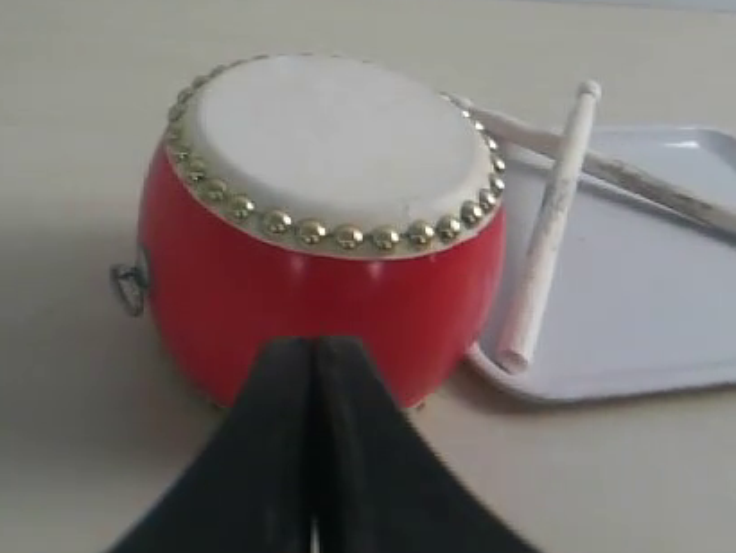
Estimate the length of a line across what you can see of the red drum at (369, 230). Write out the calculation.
Physical size ≈ 12.9 cm
Endpoints: (139, 230), (503, 230)
Size in pixels = 503 − 139 = 364 px
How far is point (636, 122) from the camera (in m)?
0.58
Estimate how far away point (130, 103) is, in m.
0.51
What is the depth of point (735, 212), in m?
0.47
